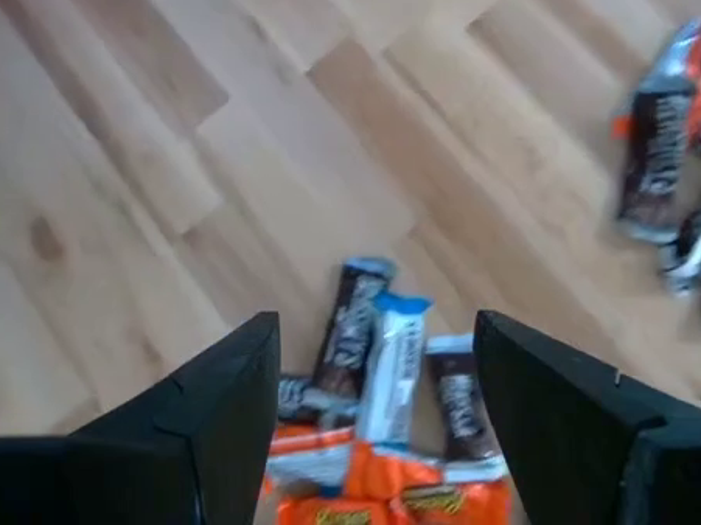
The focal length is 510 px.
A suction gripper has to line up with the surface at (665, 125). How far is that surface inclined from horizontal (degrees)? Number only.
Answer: 44
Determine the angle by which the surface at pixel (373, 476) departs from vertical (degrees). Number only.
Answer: 86
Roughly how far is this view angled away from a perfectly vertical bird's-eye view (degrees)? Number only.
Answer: 9
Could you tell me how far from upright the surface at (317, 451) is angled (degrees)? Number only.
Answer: 81
